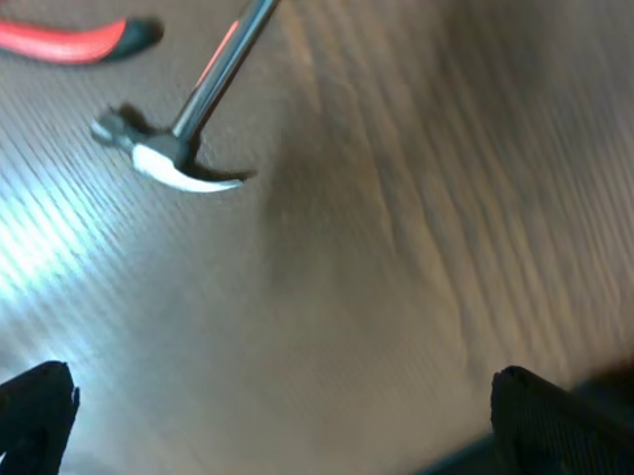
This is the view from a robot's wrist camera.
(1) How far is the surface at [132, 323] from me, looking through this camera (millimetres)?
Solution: Approximately 205 mm
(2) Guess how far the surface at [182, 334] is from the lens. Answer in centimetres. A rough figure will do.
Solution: Approximately 21 cm
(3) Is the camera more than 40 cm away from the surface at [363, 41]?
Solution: No
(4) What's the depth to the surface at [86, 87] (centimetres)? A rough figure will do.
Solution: Approximately 18 cm
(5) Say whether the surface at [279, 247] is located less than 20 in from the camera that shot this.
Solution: Yes
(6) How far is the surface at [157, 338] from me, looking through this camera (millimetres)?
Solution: Approximately 209 mm
